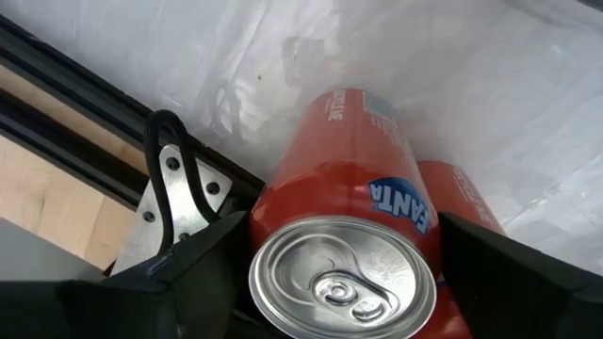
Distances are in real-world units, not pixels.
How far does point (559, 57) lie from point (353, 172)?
0.494 ft

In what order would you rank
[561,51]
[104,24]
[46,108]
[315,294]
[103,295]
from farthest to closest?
1. [46,108]
2. [104,24]
3. [561,51]
4. [315,294]
5. [103,295]

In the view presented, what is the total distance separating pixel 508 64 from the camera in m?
0.16

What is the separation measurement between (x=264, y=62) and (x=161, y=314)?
6.01 inches

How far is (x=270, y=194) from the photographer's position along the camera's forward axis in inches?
3.61

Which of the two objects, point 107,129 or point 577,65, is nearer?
point 577,65

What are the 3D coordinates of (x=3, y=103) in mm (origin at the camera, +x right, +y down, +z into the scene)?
(-197, -46, 198)

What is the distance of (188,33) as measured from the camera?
0.18 m

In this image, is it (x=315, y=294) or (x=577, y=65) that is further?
(x=577, y=65)

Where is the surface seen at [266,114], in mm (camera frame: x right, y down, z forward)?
(-24, -37, 194)

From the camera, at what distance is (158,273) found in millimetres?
62

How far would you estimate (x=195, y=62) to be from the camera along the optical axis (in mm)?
184

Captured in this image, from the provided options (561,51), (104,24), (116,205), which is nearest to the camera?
(561,51)

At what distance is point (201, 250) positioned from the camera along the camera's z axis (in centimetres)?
7.4

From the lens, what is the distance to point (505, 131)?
179mm

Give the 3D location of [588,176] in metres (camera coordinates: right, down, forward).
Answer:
(0.174, 0.002, 0.185)

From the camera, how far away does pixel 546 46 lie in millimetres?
155

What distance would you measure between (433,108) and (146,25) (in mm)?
175

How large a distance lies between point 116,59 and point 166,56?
0.03 m

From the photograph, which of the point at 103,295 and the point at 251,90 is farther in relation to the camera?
the point at 251,90

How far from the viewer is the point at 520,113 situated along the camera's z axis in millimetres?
173

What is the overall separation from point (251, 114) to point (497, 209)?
0.577ft

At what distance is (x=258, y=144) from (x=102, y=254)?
0.18 meters
